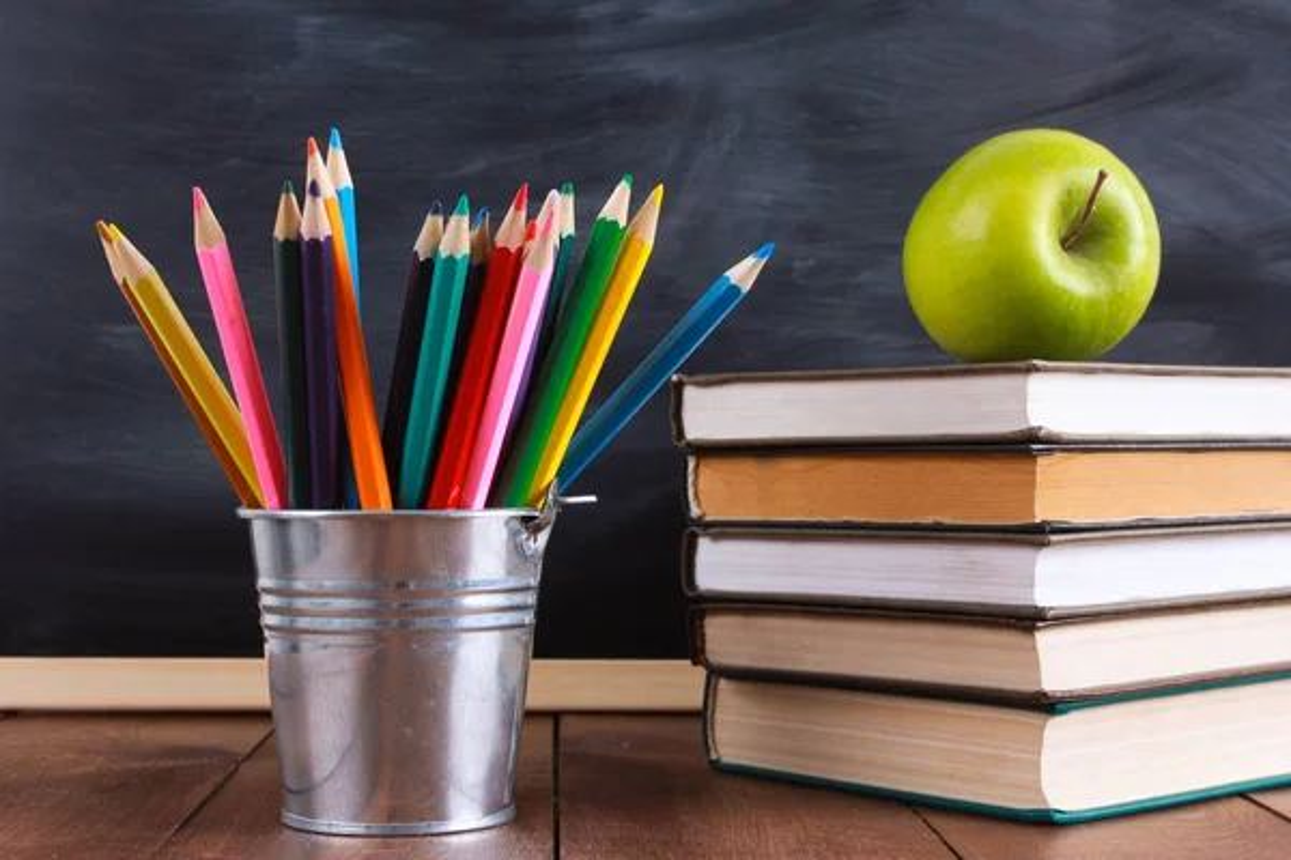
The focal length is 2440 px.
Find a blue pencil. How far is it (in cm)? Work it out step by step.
Position in the image: (353, 254)
Edges: (332, 130), (353, 508)
Apparent size = sqrt((353 - 332)^2 + (508 - 130)^2) = 379 px
Real size: about 9.7 cm
Depth = focal length * real size / apparent size = 2440 * 9.7 / 379 = 62.4 cm
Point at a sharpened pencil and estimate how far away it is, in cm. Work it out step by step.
Position in the image: (351, 357)
Edges: (313, 138), (377, 508)
Apparent size = sqrt((377 - 313)^2 + (508 - 138)^2) = 375 px
Real size: about 9.5 cm
Depth = focal length * real size / apparent size = 2440 * 9.5 / 375 = 61.8 cm
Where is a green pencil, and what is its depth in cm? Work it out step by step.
Position in the image: (566, 345)
Edges: (506, 504), (631, 177)
Apparent size = sqrt((631 - 506)^2 + (504 - 177)^2) = 350 px
Real size: about 9.1 cm
Depth = focal length * real size / apparent size = 2440 * 9.1 / 350 = 63.4 cm
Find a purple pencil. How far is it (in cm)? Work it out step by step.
Position in the image: (319, 353)
Edges: (315, 181), (323, 508)
Apparent size = sqrt((323 - 315)^2 + (508 - 181)^2) = 327 px
Real size: about 8.2 cm
Depth = focal length * real size / apparent size = 2440 * 8.2 / 327 = 61.2 cm
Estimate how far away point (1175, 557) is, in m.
0.679
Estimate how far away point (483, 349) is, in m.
0.624
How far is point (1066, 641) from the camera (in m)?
0.650
